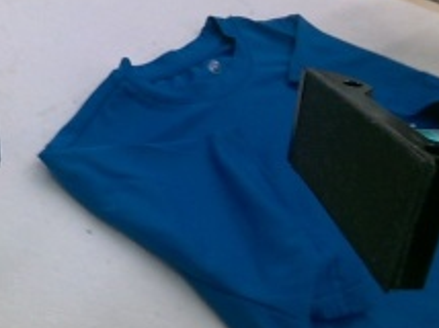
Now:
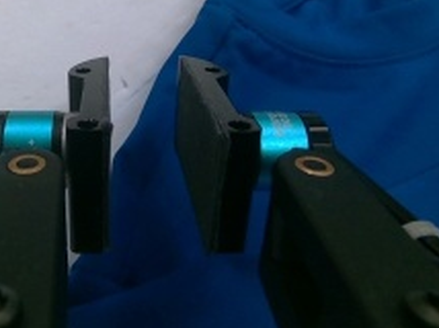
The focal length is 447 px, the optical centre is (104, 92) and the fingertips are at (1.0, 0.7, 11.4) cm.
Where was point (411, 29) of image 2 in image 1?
[201, 91]
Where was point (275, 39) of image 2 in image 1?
[140, 88]
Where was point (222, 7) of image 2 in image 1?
[117, 73]
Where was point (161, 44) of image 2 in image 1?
[90, 90]
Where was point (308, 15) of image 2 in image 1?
[159, 84]
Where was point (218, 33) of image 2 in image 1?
[114, 82]
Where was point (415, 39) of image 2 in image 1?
[203, 96]
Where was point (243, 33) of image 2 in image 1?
[125, 83]
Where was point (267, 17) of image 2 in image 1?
[138, 80]
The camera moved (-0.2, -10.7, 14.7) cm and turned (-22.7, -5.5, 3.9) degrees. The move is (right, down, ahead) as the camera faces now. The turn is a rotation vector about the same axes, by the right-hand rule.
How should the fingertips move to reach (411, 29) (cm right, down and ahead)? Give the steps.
Same point in image 1: (201, 91)
Lens distortion: small
Corrected for the turn = (201, 91) rotated by (22.7, 5.5, -3.9) degrees = (252, -108)
Disparity in x = 252 - 411 = -159 px
Pixels from centre = 252 - 104 = 148 px
Depth = (focal length × move right - pixels from centre × move ahead) / disparity = (447 × (-0.2) - 148 × 14.7) / (-159) = (-89.4 - 2175.6) / (-159) = -2265 / (-159) = 14.2 cm
Right of the camera = (x - centre x) × depth / focal length = (411 - 104) × 14.2 / 447 = 9.8 cm
Down from the camera = (y - centre y) × depth / focal length = (29 - 92) × 14.2 / 447 = -2.0 cm
From the fingertips = (right, down, depth) - fingertips = (9.8, -2.0, 14.2) - (1.0, 0.7, 11.4) = (8.8, -2.7, 2.8) cm
Would the fingertips close on that exact spot? no
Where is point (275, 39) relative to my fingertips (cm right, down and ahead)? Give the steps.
Same point in image 1: (140, 88)
Lens distortion: small
Corrected for the turn = (140, 88) rotated by (22.7, 5.5, -3.9) degrees = (183, -105)
Disparity in y = -105 - 39 = -144 px
Pixels from centre = -105 - 92 = -197 px
Depth = (focal length × move down - pixels from centre × move ahead) / disparity = (447 × (-10.7) - (-197) × 14.7) / (-144) = (-4782.9 - (-2895.9)) / (-144) = -1887 / (-144) = 13.1 cm
Right of the camera = (x - centre x) × depth / focal length = (275 - 104) × 13.1 / 447 = 5.0 cm
Down from the camera = (y - centre y) × depth / focal length = (39 - 92) × 13.1 / 447 = -1.6 cm
From the fingertips = (right, down, depth) - fingertips = (5.0, -1.6, 13.1) - (1.0, 0.7, 11.4) = (4.0, -2.3, 1.7) cm
Would the fingertips close on that exact spot? no
